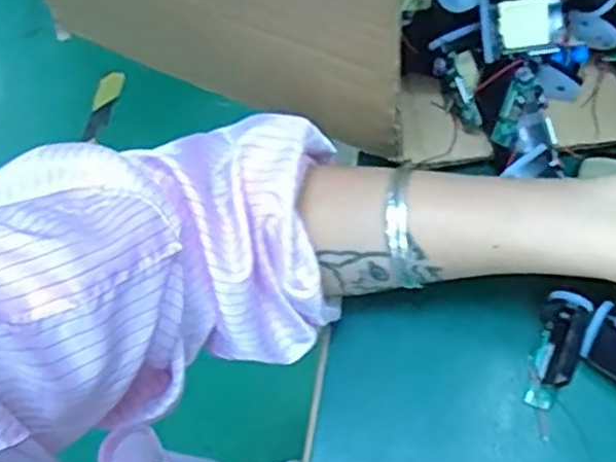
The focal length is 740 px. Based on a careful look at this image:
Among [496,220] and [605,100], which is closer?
[496,220]

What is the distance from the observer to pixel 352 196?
1.121 ft

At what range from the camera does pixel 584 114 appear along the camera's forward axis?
0.416m

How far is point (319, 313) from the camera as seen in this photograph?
1.151 feet

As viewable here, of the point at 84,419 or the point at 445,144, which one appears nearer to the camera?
the point at 84,419

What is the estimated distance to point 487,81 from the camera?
39.6 cm

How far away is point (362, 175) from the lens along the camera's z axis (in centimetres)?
34.8

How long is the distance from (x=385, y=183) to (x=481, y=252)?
0.056m

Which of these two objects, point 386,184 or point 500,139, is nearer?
point 386,184

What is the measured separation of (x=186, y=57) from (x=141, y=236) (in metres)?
0.168

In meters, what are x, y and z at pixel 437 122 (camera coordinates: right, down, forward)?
(0.075, -0.061, 0.415)

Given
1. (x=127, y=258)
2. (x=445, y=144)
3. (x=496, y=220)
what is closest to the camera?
(x=127, y=258)

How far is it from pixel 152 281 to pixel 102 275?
2.2 cm

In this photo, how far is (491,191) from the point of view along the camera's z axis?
1.085ft

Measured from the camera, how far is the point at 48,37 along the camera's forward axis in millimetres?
1555

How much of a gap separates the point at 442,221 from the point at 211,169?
115 millimetres

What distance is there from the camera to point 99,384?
27.2cm

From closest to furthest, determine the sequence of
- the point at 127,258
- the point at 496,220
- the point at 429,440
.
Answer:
the point at 127,258 → the point at 496,220 → the point at 429,440

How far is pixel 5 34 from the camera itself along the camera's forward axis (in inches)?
60.11

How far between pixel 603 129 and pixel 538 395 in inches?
6.41

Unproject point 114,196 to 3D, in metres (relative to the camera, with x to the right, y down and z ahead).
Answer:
(-0.075, -0.014, 0.302)

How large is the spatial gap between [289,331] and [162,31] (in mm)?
180

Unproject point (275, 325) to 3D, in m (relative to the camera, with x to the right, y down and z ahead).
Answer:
(-0.014, 0.045, 0.354)
